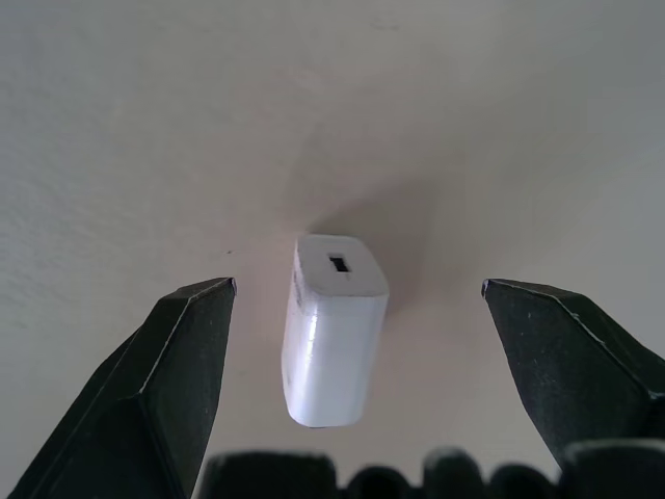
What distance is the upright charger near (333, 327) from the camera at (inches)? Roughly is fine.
4
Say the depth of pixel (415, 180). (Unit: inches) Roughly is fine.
6
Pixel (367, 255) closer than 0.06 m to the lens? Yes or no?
no
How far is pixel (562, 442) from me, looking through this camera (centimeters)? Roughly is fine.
7
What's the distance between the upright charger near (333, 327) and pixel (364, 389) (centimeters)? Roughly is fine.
3
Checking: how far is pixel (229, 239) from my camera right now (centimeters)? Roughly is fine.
13
